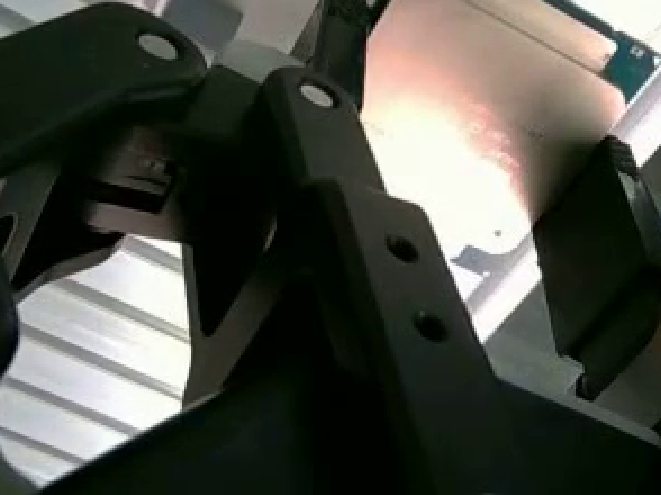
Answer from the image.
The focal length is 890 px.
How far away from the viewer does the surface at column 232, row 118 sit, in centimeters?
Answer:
11.3 centimeters
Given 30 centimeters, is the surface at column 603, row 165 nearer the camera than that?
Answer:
Yes
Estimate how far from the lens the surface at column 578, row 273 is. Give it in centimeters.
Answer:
14.2 centimeters
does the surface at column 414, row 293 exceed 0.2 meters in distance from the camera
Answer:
No
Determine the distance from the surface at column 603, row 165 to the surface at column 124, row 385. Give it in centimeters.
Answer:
37.8 centimeters
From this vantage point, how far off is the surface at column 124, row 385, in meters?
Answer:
0.482 meters
